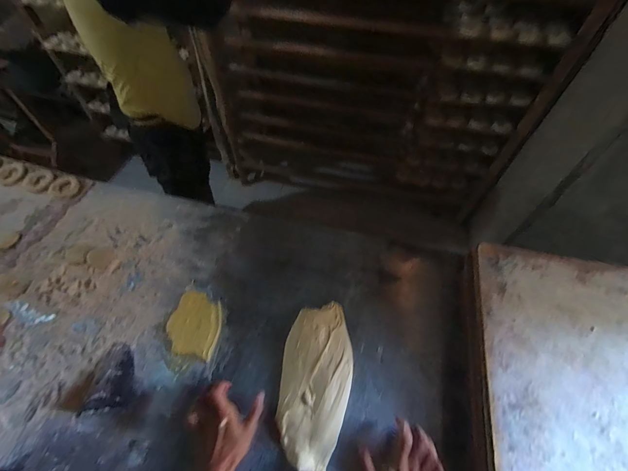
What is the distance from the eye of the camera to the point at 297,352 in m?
0.590

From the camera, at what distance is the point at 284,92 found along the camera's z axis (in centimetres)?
172.2

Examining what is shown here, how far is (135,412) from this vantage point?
56.2 centimetres

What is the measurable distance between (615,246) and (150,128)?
1544 mm

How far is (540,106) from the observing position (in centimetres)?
126.2

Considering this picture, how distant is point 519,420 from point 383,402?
0.712 ft

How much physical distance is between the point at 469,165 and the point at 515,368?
129.0 centimetres

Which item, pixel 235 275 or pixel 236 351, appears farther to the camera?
pixel 235 275

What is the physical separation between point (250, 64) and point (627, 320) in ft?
5.582

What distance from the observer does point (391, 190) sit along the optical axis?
75.04 inches

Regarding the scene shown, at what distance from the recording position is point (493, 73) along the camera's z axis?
1247mm

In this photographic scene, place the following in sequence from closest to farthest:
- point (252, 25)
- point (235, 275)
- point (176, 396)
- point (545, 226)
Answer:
point (176, 396), point (235, 275), point (545, 226), point (252, 25)

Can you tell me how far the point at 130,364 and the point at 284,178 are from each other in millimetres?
1668

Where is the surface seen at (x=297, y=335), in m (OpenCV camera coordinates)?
(-0.034, 0.205, 0.609)

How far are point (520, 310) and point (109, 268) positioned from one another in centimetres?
90.7

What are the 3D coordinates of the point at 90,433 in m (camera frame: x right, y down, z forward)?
(-0.407, 0.361, 0.544)

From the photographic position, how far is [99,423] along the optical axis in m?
0.553

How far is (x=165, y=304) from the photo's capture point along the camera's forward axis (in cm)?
67.2

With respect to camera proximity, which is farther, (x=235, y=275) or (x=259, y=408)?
(x=235, y=275)

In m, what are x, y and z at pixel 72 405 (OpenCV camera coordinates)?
(-0.461, 0.324, 0.570)

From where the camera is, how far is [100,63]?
35.22 inches

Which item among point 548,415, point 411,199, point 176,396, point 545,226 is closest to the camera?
point 548,415

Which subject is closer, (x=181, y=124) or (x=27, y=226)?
(x=27, y=226)
